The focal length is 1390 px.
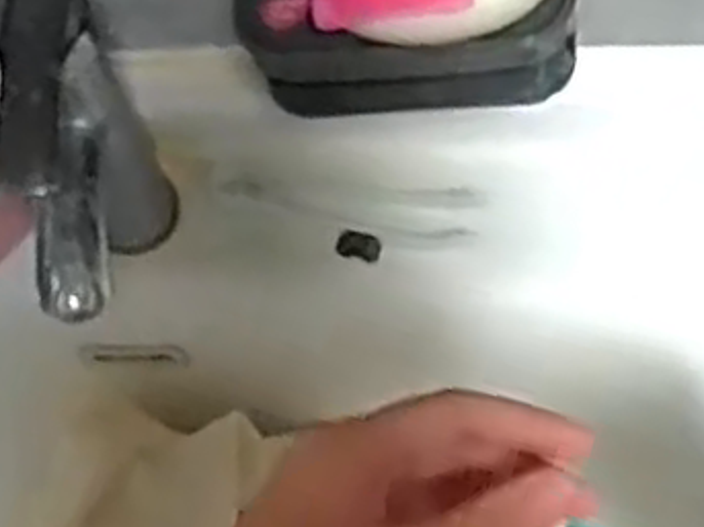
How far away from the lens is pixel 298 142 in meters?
0.702

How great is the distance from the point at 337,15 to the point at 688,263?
262 mm

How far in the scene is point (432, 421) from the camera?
38.9 cm

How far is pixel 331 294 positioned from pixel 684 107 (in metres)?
0.204

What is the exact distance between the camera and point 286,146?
70.5 centimetres

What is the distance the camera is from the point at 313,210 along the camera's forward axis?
71.4 centimetres

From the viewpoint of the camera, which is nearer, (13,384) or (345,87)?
(345,87)

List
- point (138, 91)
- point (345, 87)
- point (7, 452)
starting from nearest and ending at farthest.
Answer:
point (345, 87), point (138, 91), point (7, 452)

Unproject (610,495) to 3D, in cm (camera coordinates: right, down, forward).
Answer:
(13.3, 11.9, 71.0)

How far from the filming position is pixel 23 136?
530 millimetres

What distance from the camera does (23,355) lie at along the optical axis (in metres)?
0.764

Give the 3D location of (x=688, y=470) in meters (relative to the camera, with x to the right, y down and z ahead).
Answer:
(0.170, 0.105, 0.699)

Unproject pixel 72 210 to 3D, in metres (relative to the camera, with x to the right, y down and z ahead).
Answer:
(-0.115, -0.022, 0.576)

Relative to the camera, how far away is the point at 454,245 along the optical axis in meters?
0.709

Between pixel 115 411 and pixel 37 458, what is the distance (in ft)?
0.180

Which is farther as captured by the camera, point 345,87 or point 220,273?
point 220,273

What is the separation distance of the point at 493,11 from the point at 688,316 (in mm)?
245

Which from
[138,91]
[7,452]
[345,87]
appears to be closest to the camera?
[345,87]

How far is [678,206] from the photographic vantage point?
0.694 meters

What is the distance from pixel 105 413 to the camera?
0.745 metres

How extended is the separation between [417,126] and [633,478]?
21.1 centimetres

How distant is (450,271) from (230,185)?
12.0cm

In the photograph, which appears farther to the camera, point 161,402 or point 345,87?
point 161,402
